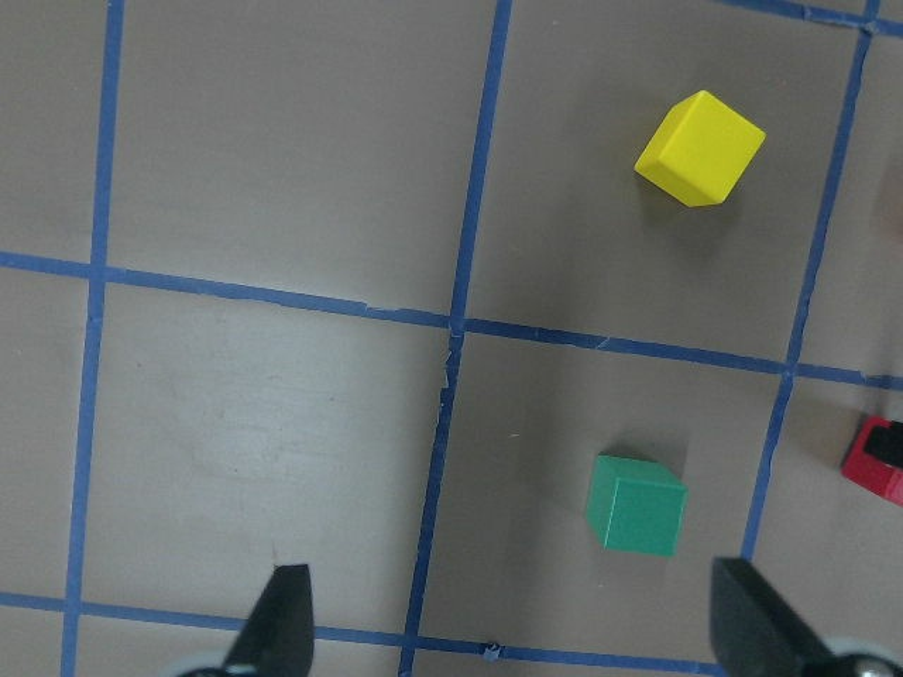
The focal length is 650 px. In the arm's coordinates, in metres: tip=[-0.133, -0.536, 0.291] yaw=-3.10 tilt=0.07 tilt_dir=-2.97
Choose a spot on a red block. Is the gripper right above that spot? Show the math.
Red block: at (872, 464)
Where the gripper would land: (445, 380)
Error right in the picture ≈ 0.294 m
Error up in the picture ≈ -0.066 m
Picture right, in the arm's axes = (cos(yaw), sin(yaw)) = (cos(-3.10), sin(-3.10)) = (-0.999, -0.042)
Picture up, in the arm's axes = (-sin(yaw), cos(yaw)) = (0.042, -0.999)
Move = error right * picture right + error up * picture up = 0.294 * (-0.999, -0.042) + (-0.066) * (0.042, -0.999) = (-0.296, 0.054) m
Target = tip + move = (-0.133, -0.536) + (-0.296, 0.054) = (-0.429, -0.482) m
Distance to move = sqrt((-0.296)^2 + 0.054^2) = 0.301 m
Lined up (within 0.02 m)? 0.301 >= 0.02, so no
